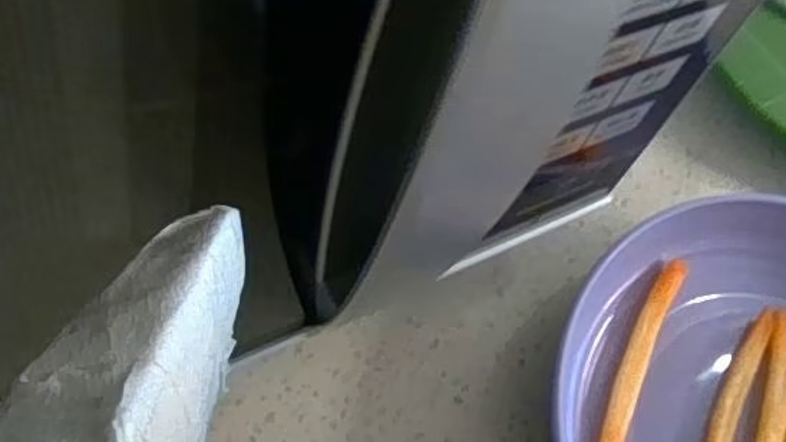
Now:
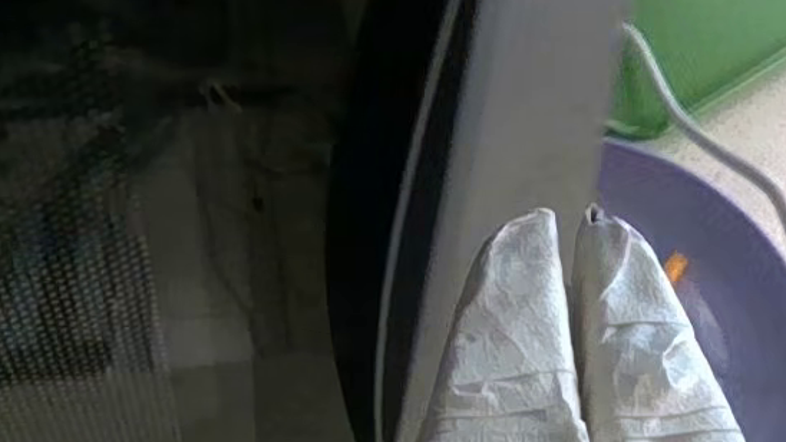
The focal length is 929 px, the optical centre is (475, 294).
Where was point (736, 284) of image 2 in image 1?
out of view
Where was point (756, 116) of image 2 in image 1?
out of view
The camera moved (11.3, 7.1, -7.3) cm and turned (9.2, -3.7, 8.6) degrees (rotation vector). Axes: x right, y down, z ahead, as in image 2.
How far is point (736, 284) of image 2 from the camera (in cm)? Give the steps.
In image 1: out of view, so can't triangulate
Depth ≈ 40.6 cm
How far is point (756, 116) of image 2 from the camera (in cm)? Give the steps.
In image 1: out of view, so can't triangulate
Depth ≈ 48.8 cm
